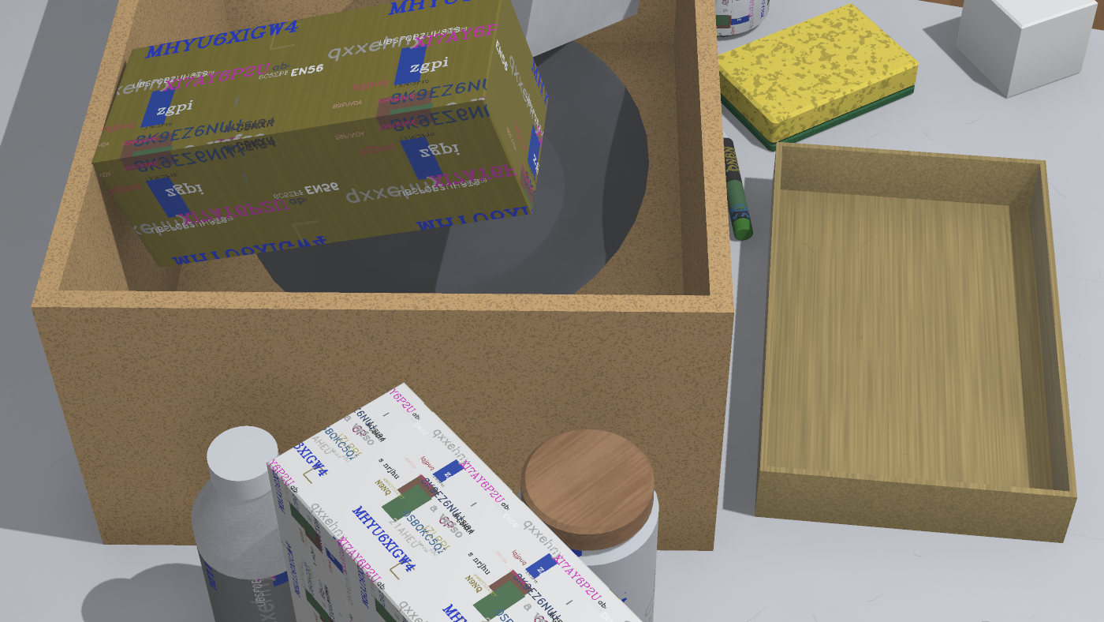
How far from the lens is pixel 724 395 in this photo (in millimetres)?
840

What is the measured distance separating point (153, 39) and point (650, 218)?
0.29m

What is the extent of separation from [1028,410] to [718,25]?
339 millimetres

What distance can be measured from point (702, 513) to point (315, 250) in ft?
0.82

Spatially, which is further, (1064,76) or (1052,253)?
(1064,76)

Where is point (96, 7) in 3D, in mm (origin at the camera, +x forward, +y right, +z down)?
(1226, -295, -197)

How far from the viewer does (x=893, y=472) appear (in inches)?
37.55

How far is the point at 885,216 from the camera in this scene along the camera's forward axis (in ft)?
3.55

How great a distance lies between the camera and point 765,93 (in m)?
1.12

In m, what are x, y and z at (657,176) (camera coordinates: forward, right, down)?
(1.106, 0.062, -0.079)

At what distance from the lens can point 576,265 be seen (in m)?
0.96

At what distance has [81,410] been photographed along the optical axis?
85.7 centimetres

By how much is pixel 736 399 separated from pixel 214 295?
0.31m

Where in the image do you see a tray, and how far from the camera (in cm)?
[914, 346], 101.2 cm

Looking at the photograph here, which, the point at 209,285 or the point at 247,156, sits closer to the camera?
the point at 247,156

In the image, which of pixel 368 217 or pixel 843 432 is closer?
pixel 368 217

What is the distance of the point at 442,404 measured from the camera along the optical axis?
2.786 ft

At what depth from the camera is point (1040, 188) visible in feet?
3.46

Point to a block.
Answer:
(1025, 39)
